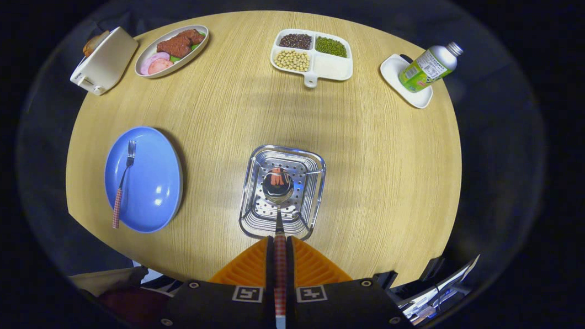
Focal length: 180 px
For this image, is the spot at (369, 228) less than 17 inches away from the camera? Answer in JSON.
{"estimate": true}

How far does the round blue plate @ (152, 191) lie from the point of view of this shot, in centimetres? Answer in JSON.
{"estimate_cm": 23.3}

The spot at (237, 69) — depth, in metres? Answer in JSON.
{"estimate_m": 0.272}

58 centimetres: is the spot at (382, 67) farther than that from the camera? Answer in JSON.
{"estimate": false}

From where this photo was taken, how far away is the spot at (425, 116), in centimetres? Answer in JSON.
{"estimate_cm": 28.6}

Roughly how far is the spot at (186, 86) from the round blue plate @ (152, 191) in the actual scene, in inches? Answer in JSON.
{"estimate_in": 8.9}

